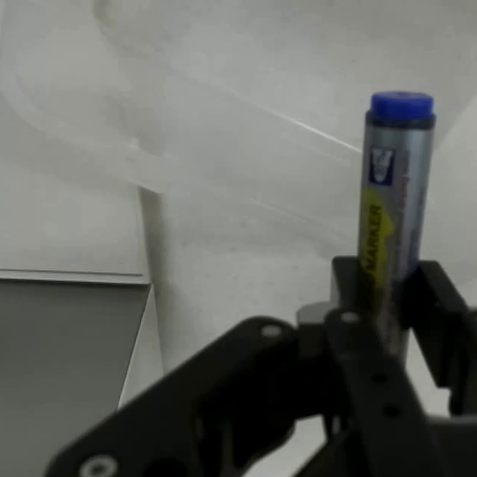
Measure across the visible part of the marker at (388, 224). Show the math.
True span: about 1.7 cm
Edges: (360, 221), (421, 228)
Apparent span = sqrt((421 - 360)^2 + (228 - 221)^2) = 61 px
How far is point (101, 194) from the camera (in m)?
0.244
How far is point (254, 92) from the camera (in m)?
0.239
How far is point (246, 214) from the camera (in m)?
0.277
